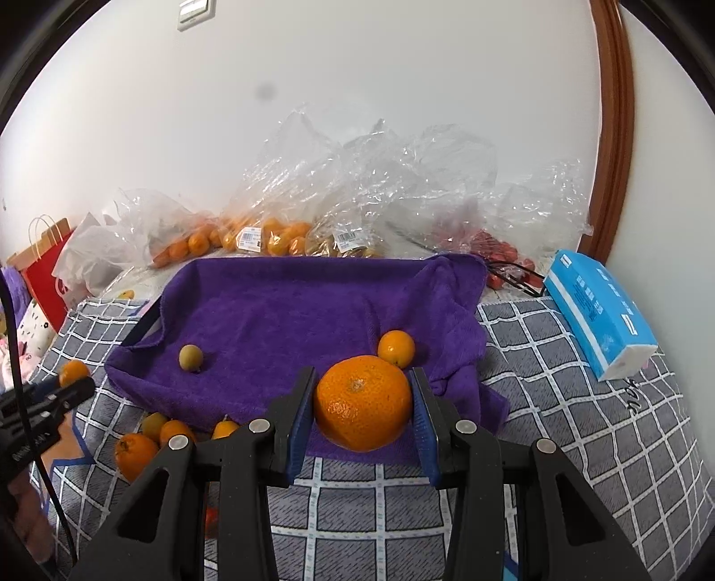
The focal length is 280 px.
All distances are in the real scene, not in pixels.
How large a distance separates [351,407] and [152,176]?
25.45 inches

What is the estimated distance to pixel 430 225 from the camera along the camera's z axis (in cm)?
32.7

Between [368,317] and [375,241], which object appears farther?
[375,241]

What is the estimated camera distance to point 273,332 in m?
0.265

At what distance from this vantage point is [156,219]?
317 millimetres

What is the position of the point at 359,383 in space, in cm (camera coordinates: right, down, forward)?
(-0.1, 2.8, 9.6)

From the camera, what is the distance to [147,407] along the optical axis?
17.6 centimetres

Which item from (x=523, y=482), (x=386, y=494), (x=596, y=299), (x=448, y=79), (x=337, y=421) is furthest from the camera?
(x=448, y=79)

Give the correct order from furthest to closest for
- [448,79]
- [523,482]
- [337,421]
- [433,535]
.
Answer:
[448,79]
[433,535]
[337,421]
[523,482]

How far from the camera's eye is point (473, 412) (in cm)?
15.8

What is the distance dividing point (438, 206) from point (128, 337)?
0.381 metres

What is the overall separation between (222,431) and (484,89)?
0.546 m

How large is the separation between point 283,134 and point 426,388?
1.228ft

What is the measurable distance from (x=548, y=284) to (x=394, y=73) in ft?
1.261

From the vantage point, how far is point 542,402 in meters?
0.191

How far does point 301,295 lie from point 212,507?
241 mm

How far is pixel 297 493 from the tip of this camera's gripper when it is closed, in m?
0.099

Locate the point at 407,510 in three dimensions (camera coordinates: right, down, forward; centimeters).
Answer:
(2.8, 12.8, 13.6)

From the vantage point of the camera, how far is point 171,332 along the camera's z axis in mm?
254

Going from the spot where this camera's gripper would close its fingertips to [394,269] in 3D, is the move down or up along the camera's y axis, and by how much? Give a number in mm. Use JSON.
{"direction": "up", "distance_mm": 78}

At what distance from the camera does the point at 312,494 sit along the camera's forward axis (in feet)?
0.482

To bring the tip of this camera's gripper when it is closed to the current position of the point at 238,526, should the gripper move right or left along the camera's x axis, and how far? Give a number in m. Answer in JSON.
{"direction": "left", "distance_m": 0.027}

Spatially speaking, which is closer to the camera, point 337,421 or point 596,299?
point 337,421

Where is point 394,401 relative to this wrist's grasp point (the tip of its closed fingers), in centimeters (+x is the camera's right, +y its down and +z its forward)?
(1.0, -0.2, -3.6)

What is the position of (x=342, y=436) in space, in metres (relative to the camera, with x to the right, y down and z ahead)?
(-0.007, 0.047, 0.091)

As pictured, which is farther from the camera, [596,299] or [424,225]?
[424,225]

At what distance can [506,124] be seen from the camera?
342 millimetres
